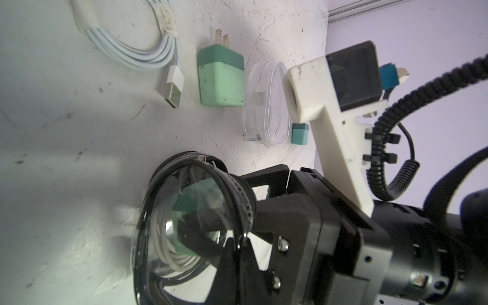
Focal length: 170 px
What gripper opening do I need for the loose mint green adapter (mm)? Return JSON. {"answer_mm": 44}
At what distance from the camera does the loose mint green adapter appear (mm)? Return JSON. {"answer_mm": 143}
